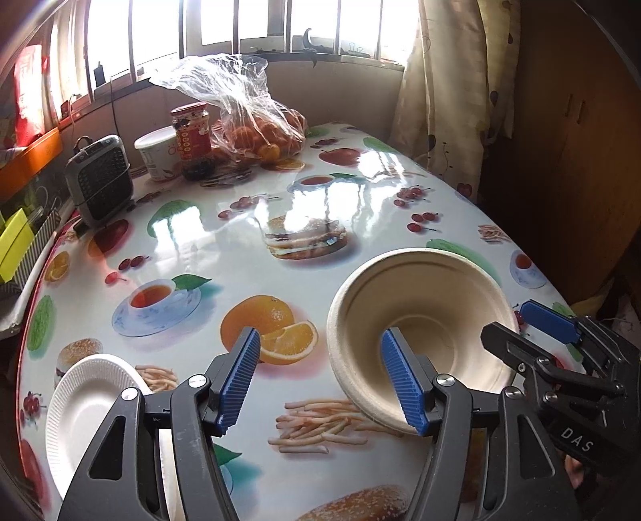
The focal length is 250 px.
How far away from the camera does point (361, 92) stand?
0.59 metres

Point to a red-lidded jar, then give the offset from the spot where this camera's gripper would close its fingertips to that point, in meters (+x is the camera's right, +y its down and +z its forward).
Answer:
[191, 136], offset (-0.207, -0.250, 0.189)

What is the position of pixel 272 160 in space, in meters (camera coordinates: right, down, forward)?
(-0.085, -0.197, 0.408)

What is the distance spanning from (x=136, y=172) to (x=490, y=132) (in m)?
1.14

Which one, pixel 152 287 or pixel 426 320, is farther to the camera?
pixel 152 287

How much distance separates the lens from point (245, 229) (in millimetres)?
284

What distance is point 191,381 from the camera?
74 mm

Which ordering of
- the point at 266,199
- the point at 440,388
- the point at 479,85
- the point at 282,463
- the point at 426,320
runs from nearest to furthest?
1. the point at 440,388
2. the point at 282,463
3. the point at 426,320
4. the point at 266,199
5. the point at 479,85

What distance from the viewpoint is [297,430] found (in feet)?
0.48

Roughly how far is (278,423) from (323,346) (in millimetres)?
70

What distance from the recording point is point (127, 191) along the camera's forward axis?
317 mm

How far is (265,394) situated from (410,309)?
0.412ft

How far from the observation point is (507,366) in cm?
10.9

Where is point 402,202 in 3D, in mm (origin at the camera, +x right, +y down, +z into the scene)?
(121, -97, 338)

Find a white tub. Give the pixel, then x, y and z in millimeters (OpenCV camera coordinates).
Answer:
(158, 154), at (-287, -205, 339)

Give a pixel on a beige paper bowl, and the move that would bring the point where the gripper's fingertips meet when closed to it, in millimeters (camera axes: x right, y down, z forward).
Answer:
(425, 321), offset (82, 5, 46)

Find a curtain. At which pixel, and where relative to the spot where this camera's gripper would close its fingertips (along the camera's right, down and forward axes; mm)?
[445,100], offset (296, -431, 293)

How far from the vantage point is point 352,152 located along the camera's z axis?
45.4 cm

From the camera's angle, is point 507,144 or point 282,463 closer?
point 282,463

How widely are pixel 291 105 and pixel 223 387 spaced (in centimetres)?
68.3

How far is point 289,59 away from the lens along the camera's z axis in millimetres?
468

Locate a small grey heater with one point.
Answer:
(100, 180)
